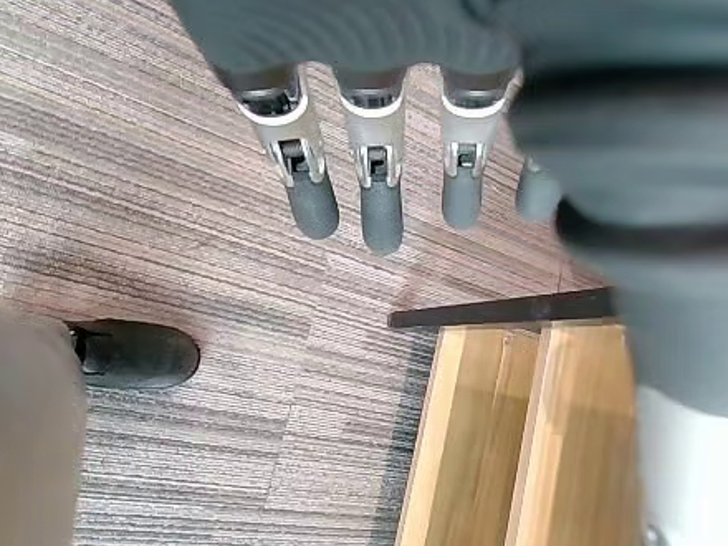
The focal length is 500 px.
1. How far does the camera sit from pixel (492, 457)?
Maybe 548 mm.
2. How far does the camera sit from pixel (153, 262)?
Maybe 546 mm.
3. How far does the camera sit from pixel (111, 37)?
Maybe 560 mm.
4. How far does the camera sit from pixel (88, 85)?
Maybe 547 mm.
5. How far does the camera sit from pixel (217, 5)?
Maybe 78 mm.
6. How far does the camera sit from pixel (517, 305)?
Maybe 414 mm.
